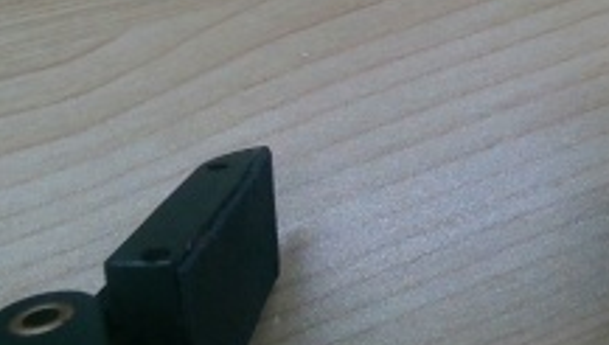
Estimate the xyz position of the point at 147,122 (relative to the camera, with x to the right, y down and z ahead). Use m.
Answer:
(-0.032, -0.011, 0.133)

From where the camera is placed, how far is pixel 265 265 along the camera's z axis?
3.52 inches

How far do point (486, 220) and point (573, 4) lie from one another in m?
0.058

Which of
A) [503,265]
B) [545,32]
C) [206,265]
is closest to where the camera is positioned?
[206,265]

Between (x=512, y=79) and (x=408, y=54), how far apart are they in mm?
23

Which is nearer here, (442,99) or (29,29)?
(442,99)

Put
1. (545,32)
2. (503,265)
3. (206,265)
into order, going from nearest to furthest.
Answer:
(206,265) → (503,265) → (545,32)

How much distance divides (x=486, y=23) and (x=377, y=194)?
0.048 m

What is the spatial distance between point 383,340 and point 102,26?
9.4 centimetres

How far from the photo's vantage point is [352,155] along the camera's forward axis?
123 millimetres

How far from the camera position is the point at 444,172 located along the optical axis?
0.119 m

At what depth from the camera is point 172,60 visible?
139 millimetres

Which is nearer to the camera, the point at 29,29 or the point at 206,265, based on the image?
the point at 206,265

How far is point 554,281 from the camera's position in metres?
0.106

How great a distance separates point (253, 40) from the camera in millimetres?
139

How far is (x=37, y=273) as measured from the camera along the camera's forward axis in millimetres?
122

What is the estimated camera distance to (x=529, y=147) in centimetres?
11.8

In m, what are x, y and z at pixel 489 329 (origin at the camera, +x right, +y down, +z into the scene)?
(0.033, 0.028, 0.104)

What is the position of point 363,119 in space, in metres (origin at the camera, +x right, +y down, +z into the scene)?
(0.013, -0.011, 0.126)

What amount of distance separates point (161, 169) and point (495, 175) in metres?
0.066

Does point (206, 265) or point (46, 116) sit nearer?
point (206, 265)

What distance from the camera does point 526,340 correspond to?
102mm
